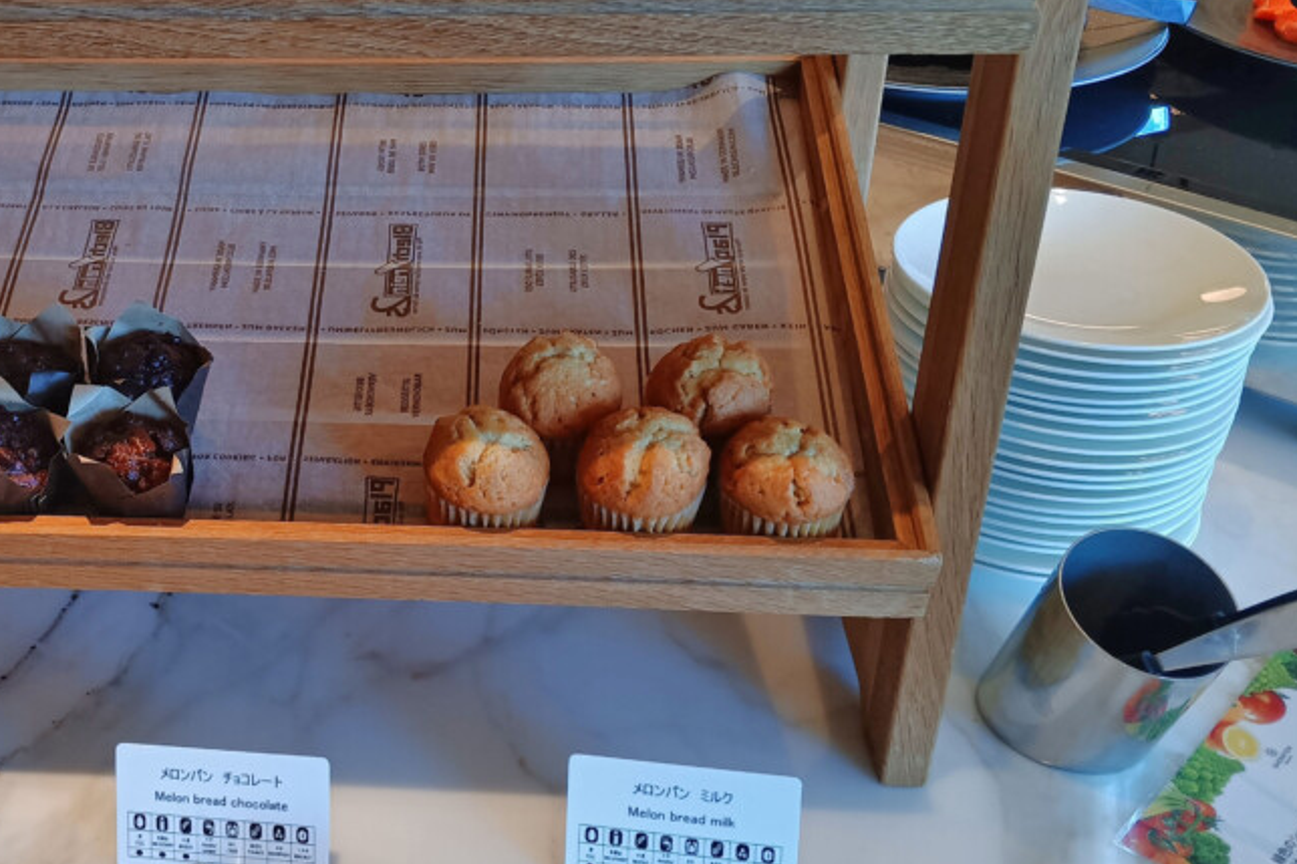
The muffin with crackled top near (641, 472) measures 0.055 m across.
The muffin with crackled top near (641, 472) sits 0.974 m from the camera.
